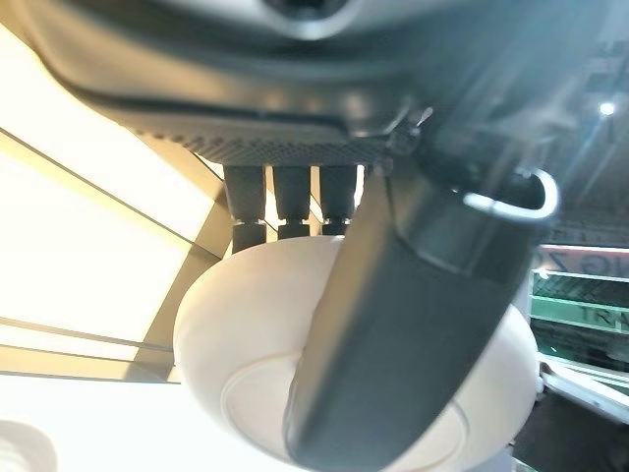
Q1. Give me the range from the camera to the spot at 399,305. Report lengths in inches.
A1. 2.6 inches from the camera.

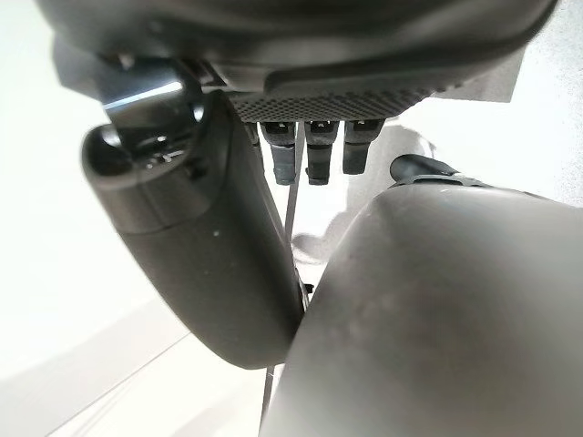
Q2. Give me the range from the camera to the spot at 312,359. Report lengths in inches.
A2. 2.8 inches from the camera.

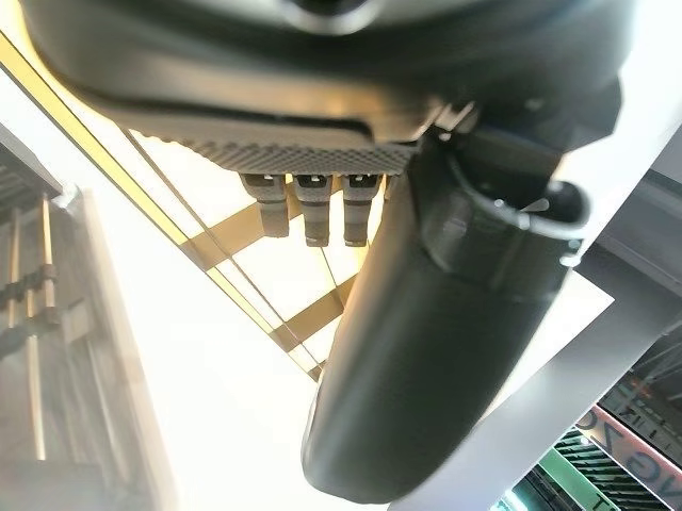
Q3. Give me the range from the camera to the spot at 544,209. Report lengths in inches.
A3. 2.3 inches from the camera.

